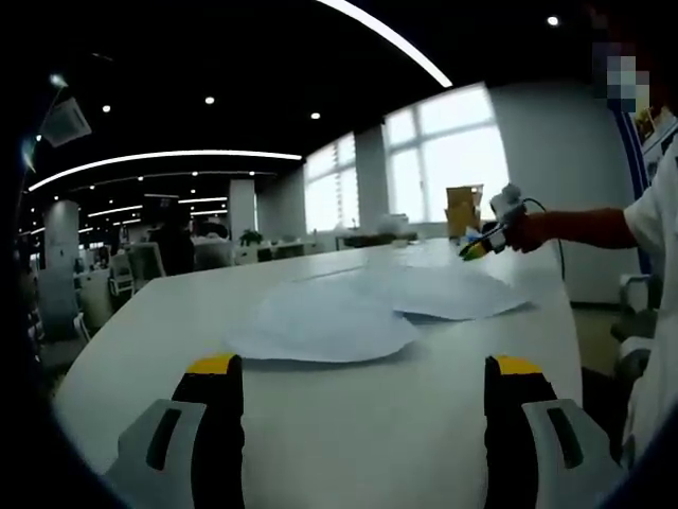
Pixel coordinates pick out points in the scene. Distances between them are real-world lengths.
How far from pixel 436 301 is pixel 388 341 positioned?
0.463 feet

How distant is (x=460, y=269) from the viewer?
533 mm

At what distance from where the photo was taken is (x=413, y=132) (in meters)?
2.770

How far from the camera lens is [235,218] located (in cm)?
515.5

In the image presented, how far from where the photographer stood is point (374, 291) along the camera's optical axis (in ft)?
1.317

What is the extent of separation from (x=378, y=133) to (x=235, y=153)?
2615 millimetres

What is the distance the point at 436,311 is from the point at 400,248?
1.018m

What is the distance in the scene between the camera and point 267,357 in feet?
0.556

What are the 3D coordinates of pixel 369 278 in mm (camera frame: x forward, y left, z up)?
(517, -23, -55)

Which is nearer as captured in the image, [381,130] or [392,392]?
[392,392]

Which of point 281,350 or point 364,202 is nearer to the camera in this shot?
point 281,350

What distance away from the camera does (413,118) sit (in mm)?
2718

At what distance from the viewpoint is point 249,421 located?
3.96 inches

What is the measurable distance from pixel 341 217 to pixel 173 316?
3900 millimetres

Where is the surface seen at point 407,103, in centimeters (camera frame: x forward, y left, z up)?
(268.8, -70.9, 222.5)

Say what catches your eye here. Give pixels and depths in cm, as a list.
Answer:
- cardboard box [464, 206]: 162.1 cm
- white table [350, 423]: 10.8 cm

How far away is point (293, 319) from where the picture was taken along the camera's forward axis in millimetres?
276

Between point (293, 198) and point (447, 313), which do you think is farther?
point (293, 198)
